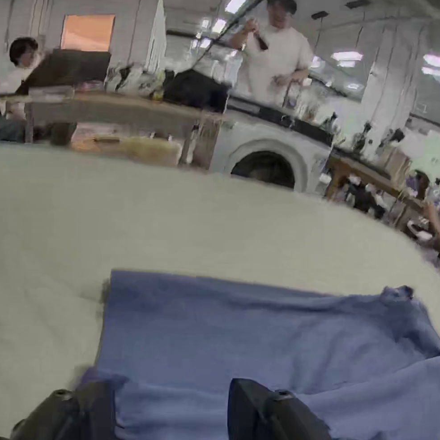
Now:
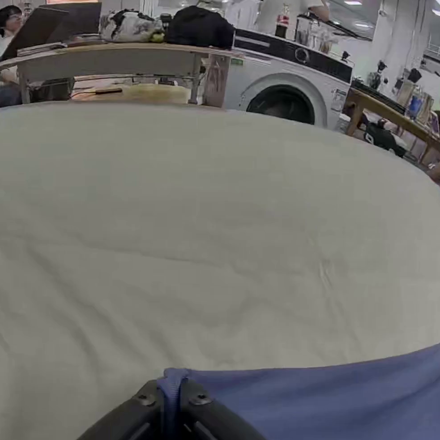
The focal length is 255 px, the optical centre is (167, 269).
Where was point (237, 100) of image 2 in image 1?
[223, 161]
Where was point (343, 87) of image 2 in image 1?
[324, 152]
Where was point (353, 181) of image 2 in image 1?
[320, 245]
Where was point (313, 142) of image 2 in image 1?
[288, 207]
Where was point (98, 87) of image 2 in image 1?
[97, 134]
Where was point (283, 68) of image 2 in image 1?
[268, 134]
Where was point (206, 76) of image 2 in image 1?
[197, 135]
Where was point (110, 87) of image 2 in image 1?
[108, 136]
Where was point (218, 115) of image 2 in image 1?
[203, 178]
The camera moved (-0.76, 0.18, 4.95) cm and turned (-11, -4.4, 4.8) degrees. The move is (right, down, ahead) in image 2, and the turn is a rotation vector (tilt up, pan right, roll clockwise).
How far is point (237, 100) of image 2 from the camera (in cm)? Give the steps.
Same point in image 1: (223, 161)
Lens distortion: too large to triangulate
Depth ≈ 89.0 cm
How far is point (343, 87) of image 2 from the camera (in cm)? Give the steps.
Same point in image 1: (324, 152)
Lens distortion: too large to triangulate
Depth ≈ 76.5 cm
